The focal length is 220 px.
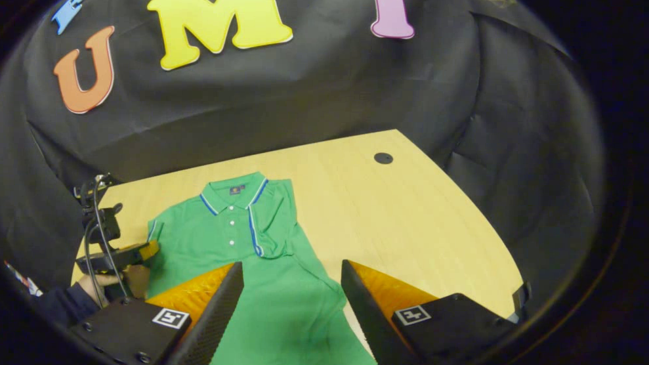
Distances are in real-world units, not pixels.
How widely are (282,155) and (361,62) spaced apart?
39.2 cm

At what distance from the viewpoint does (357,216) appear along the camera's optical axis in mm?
436

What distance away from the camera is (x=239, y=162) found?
0.596 m

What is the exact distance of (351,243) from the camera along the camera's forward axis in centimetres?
38.4

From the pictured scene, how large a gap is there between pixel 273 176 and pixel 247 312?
386 millimetres

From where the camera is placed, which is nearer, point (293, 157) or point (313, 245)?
point (313, 245)

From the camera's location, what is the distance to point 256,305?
10.88 inches

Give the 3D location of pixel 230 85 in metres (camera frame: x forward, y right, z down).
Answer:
(0.441, -0.229, -0.282)

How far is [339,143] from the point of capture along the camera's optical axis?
0.661 m

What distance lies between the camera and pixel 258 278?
1.052 feet

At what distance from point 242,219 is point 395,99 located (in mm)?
610

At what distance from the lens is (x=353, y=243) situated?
0.383m

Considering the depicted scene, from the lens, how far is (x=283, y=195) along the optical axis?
48.2 centimetres

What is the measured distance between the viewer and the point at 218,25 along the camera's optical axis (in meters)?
0.312

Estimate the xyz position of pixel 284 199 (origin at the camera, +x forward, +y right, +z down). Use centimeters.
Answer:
(47.2, -9.0, 4.4)

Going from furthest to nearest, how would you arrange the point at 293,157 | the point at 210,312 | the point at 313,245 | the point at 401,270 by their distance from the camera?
the point at 293,157 > the point at 313,245 > the point at 401,270 > the point at 210,312

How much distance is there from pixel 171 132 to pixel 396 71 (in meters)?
0.711

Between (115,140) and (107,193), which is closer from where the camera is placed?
(115,140)

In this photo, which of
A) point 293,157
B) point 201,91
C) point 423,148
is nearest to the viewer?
point 201,91

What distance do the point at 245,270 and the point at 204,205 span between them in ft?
0.761

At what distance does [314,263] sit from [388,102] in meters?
0.580

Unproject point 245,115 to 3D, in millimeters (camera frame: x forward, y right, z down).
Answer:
(520, -211, -210)

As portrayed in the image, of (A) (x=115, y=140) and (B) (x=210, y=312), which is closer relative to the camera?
(B) (x=210, y=312)
